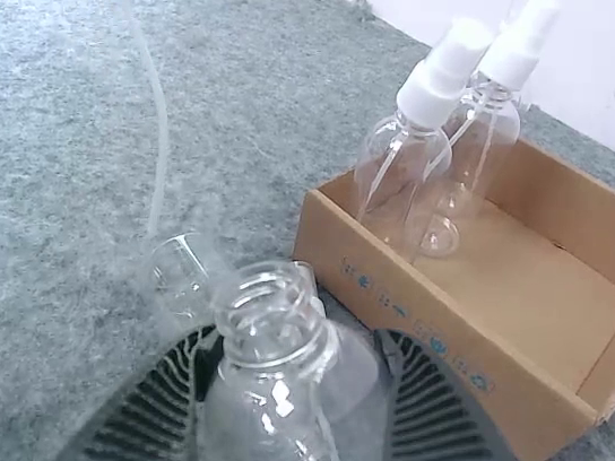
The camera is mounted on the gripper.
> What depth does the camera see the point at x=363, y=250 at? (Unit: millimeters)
It's about 235 millimeters away.
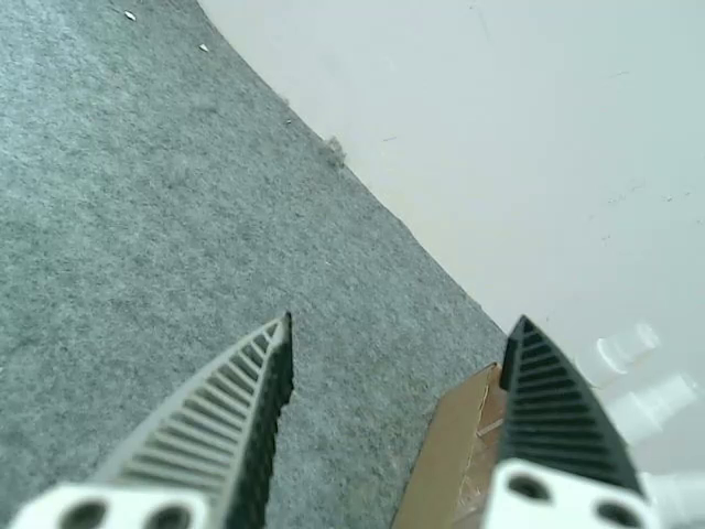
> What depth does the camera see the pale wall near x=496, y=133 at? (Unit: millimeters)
It's about 432 millimeters away.
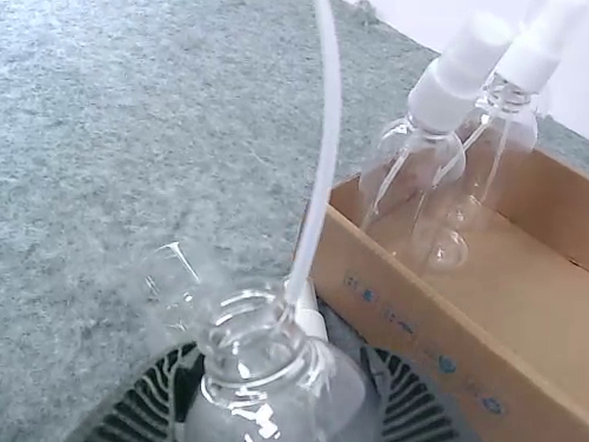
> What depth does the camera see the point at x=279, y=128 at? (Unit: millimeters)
It's about 380 millimeters away.
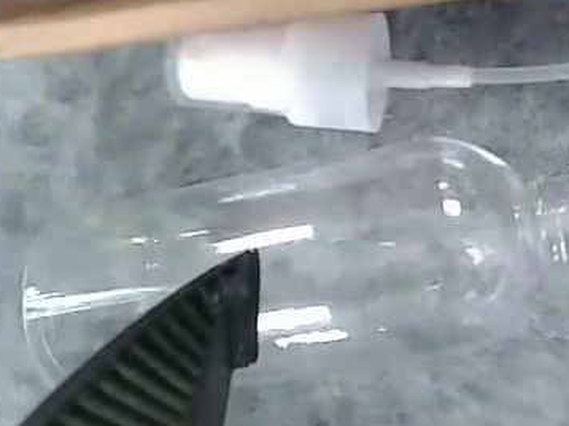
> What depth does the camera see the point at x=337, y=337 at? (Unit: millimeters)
It's about 174 millimeters away.
